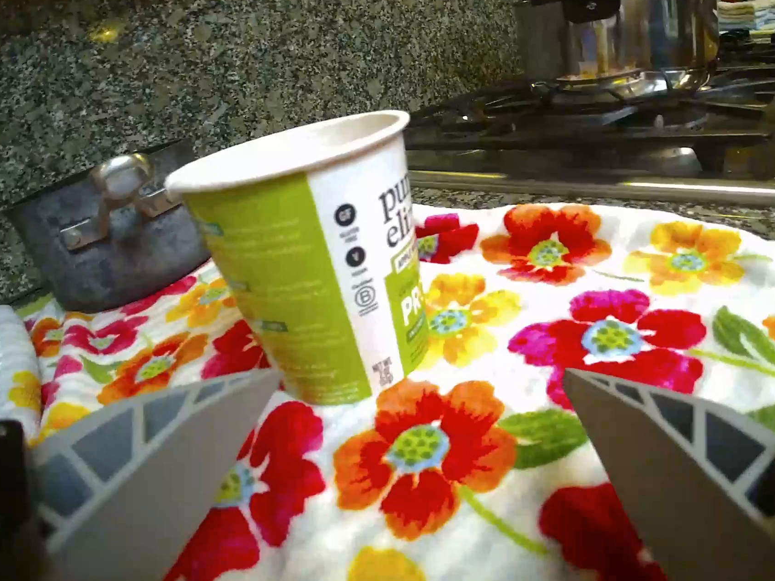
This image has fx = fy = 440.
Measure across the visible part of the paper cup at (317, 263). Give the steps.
Actual span ≈ 11.8 cm
Edge pixels: (282, 132), (355, 401)
Span in the image = √((355 - 282)² + (401 - 132)²) = 279 px
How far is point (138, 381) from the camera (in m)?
0.21
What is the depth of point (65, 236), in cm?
27.3
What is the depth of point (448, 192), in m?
0.38
